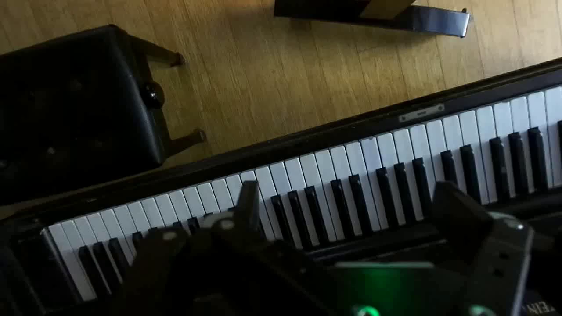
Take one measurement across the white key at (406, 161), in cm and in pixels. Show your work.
Actual size ≈ 14.1 cm
Opposite edges: (399, 130), (420, 220)
Size in pixels = √((420 - 399)² + (220 - 130)²) = 92 px
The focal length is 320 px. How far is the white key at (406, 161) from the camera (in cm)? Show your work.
Depth = focal length · actual size / size in pixels = 320 · 14.1 / 92 = 49.0 cm
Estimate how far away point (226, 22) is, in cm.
114.1
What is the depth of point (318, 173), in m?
0.482
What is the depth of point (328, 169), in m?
0.480
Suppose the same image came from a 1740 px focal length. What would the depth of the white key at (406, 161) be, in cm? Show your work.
Depth = focal length · actual size / size in pixels = 1740 · 14.1 / 92 = 266.7 cm
